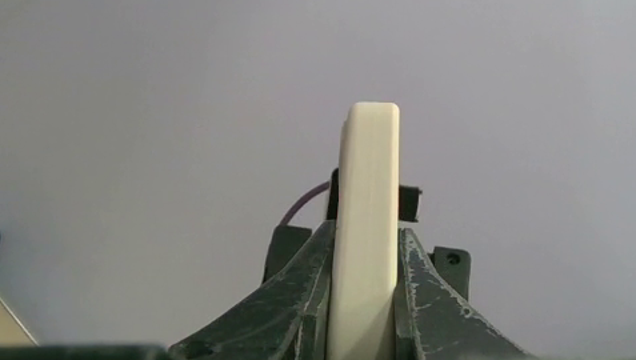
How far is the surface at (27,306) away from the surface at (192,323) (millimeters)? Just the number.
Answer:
228
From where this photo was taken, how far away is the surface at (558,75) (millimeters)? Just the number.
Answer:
756
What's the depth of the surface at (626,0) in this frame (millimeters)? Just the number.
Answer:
743
